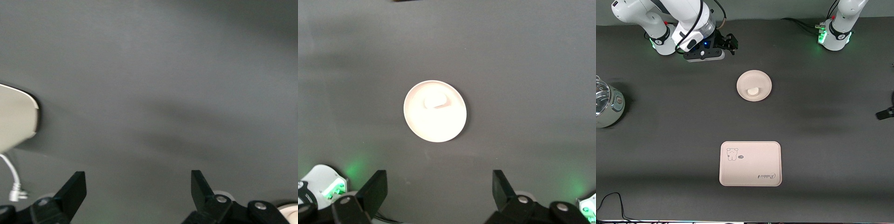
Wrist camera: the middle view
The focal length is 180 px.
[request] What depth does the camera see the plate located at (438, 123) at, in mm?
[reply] Depth: 568 mm.
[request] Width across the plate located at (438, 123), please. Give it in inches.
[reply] 7.5 in or so.
